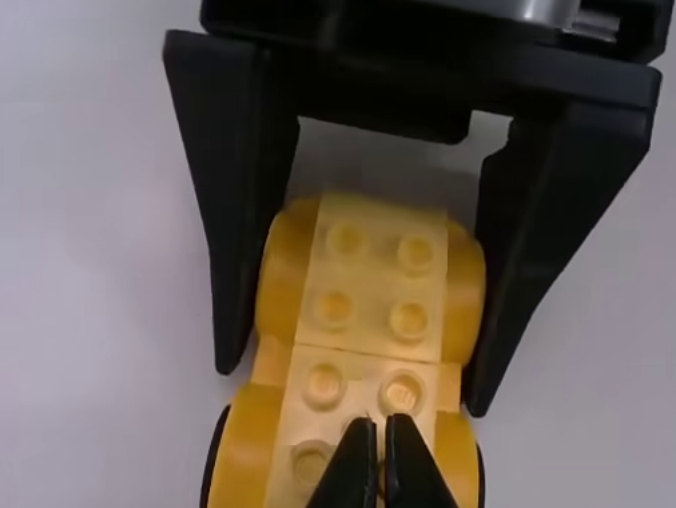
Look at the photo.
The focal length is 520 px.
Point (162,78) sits 18.8 cm from the camera.
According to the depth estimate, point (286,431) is 10.6 cm from the camera.
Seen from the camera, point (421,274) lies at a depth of 11.7 cm.
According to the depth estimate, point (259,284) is 12.2 cm from the camera.
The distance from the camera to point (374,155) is 17.9 cm.
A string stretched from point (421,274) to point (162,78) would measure 12.6 cm.
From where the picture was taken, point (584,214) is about 10.6 cm away.
